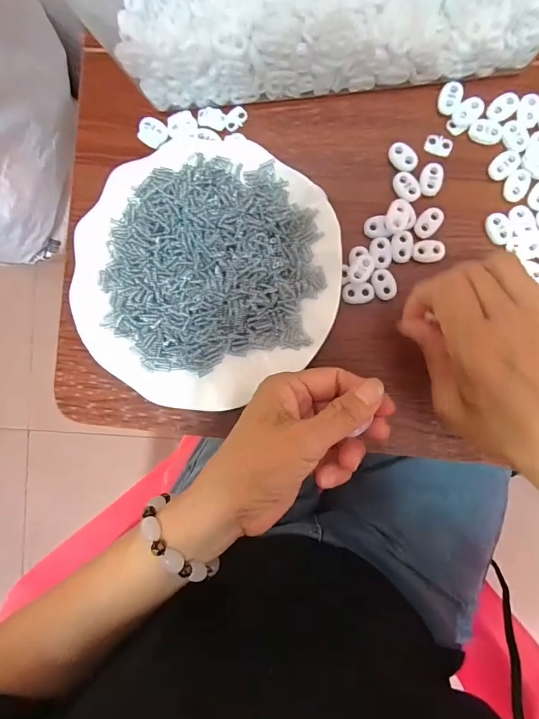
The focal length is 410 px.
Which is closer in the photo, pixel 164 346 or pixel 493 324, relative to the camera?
pixel 493 324

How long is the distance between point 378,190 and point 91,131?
23.2cm

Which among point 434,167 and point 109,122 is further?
point 109,122

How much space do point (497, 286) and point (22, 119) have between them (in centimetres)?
62.0

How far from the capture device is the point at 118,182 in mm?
292

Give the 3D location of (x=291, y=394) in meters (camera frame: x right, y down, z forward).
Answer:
(0.013, 0.021, 0.249)

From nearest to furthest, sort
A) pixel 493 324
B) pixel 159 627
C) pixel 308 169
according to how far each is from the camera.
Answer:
pixel 493 324 < pixel 159 627 < pixel 308 169

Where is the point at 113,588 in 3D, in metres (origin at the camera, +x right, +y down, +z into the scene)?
(-0.088, 0.129, 0.232)

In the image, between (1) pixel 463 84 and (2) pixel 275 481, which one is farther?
(1) pixel 463 84

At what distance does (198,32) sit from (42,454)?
86.2 centimetres

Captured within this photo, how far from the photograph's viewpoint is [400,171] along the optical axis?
298 mm

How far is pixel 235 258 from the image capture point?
290mm

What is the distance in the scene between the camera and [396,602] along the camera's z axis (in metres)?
0.386

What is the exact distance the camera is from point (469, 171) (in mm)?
297

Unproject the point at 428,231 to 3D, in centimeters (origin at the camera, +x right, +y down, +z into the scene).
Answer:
(11.4, -9.2, 29.6)

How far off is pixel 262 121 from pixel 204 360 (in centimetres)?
18.8

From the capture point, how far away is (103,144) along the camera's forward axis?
334 mm

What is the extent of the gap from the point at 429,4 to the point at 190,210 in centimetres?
21.2

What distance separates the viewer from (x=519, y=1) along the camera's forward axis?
251mm

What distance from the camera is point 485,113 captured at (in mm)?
292

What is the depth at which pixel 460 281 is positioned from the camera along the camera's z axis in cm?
22.5

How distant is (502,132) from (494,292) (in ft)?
0.489

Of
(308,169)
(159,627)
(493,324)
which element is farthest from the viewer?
(308,169)
